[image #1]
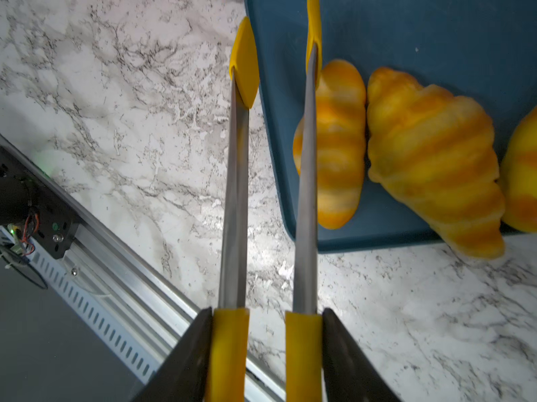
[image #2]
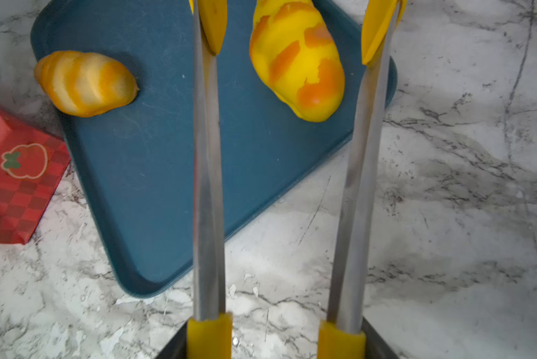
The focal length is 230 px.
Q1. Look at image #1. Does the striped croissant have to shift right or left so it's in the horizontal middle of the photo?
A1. left

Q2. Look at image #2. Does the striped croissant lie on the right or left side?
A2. left

